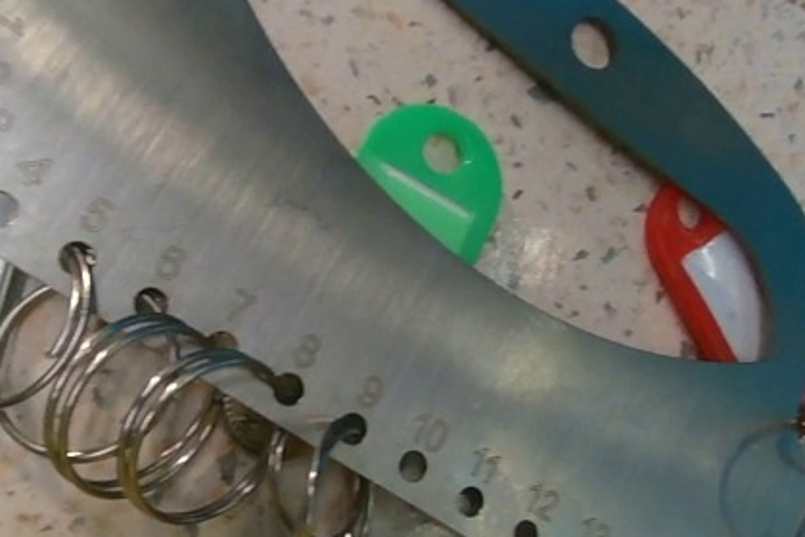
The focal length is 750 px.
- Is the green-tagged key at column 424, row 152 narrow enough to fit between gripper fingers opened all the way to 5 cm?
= yep
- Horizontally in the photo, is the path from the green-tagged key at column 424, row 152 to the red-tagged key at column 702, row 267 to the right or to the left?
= right
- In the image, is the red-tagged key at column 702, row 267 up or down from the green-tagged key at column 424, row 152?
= down
